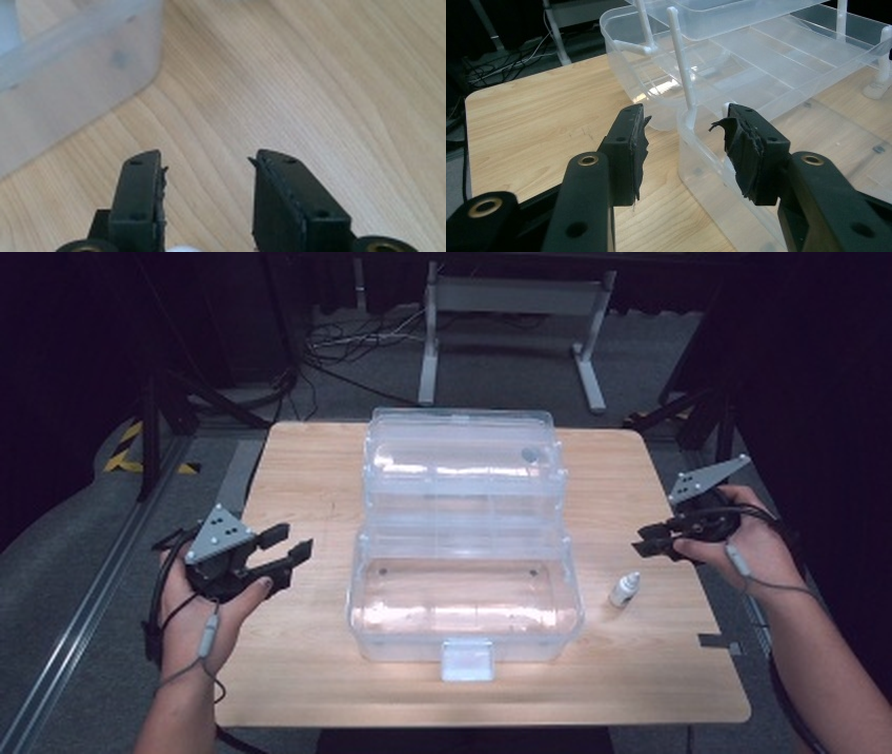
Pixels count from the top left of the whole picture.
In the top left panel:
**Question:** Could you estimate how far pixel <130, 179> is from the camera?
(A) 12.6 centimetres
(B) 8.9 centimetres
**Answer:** B

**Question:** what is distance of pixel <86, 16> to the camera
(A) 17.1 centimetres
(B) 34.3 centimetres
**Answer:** A

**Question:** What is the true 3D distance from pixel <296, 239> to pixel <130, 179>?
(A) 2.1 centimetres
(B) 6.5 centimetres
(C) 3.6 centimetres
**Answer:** C

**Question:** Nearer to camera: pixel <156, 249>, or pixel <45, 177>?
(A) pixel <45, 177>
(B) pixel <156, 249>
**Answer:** B

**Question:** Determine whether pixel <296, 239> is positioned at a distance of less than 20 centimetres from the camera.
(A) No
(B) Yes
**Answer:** B

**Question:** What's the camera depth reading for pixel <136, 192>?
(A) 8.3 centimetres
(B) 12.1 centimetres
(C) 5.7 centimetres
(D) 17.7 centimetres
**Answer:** A

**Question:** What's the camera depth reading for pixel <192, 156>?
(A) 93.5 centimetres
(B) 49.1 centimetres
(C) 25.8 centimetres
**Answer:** C

